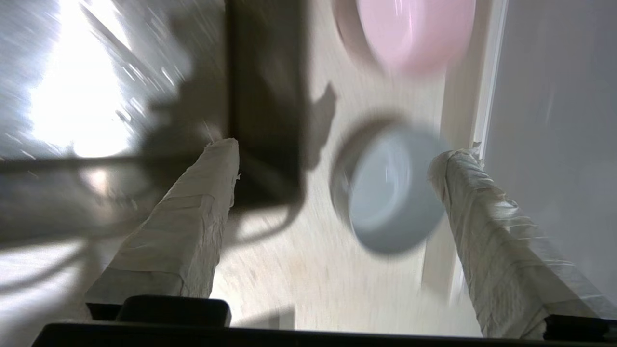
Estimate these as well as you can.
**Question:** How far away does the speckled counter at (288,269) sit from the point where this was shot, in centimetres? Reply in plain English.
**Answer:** Measured from the camera, the speckled counter at (288,269) is 28.8 centimetres away.

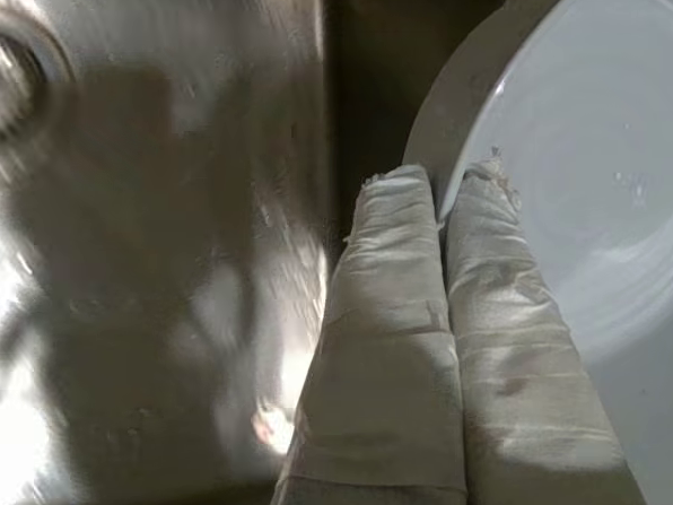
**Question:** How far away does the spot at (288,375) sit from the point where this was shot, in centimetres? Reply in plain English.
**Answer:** Measured from the camera, the spot at (288,375) is 51.7 centimetres away.

